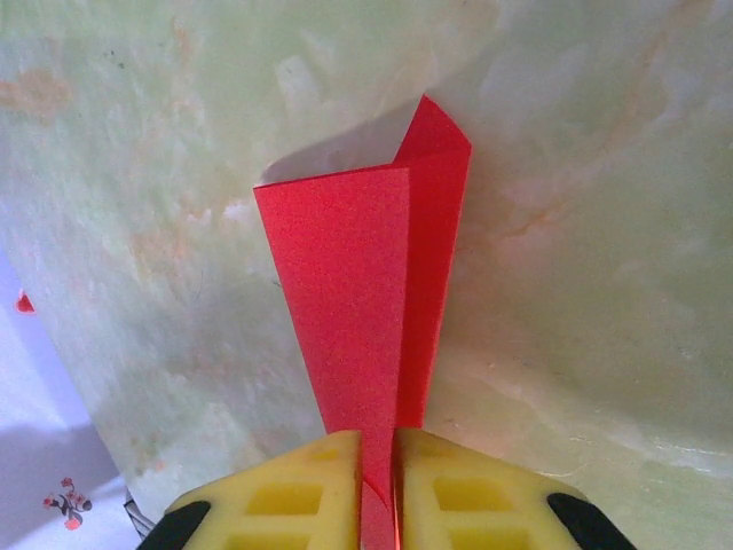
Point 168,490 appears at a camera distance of 412 millimetres.
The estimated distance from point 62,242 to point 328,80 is 322 millimetres.
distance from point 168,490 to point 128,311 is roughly 216 millimetres
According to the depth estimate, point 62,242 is 341 millimetres from the camera.
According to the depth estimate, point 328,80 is 113 millimetres from the camera.
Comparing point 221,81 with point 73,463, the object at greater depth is point 73,463.
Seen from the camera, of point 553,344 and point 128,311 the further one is point 128,311.
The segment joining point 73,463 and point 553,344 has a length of 732 millimetres.
